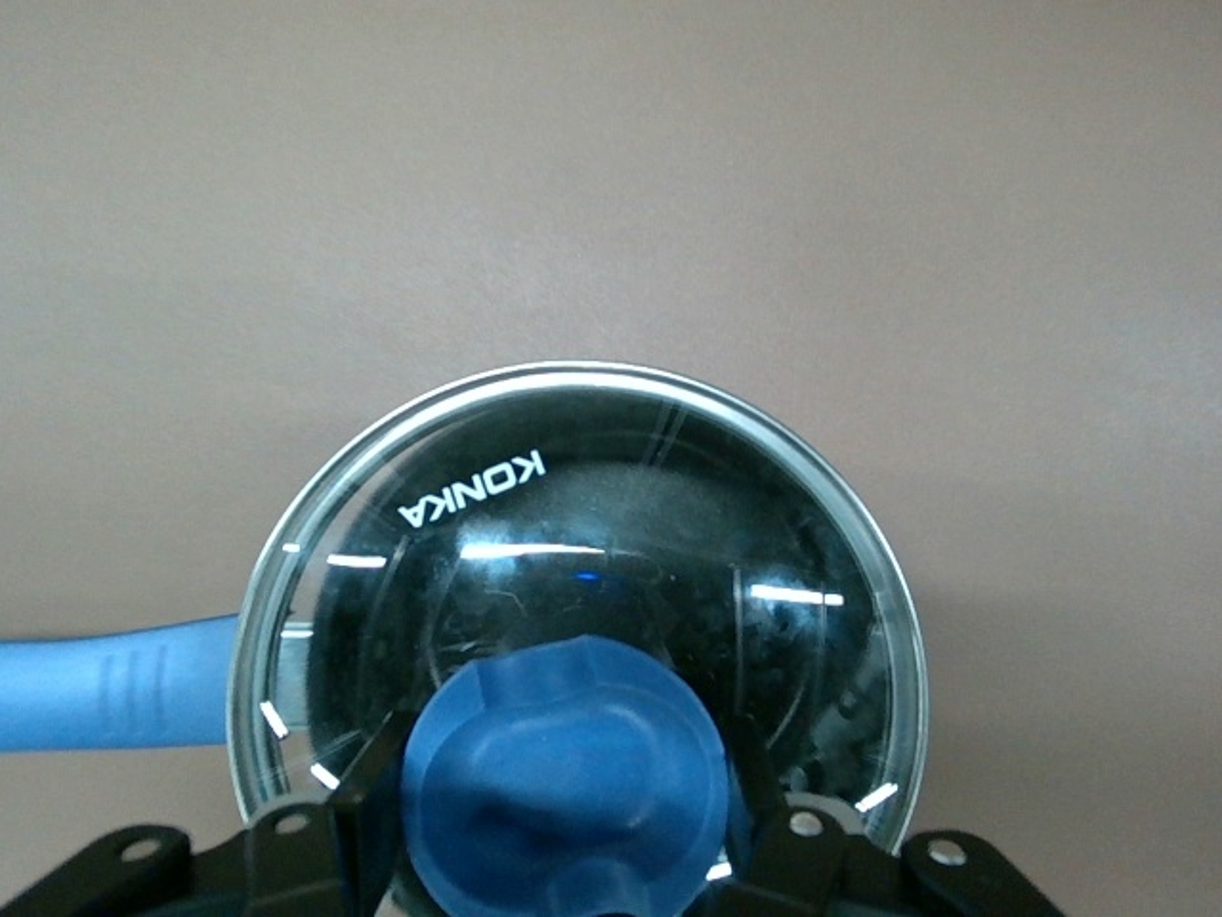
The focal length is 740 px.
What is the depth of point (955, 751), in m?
0.283
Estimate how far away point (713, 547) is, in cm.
17.2
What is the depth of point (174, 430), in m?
0.288
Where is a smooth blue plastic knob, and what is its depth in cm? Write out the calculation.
Position in the image: (566, 784)
Opposite edges: (403, 776), (726, 776)
Apparent size = 726 - 403 = 323 px
Real size: about 5.7 cm
Depth = focal length * real size / apparent size = 740 * 5.7 / 323 = 13.1 cm
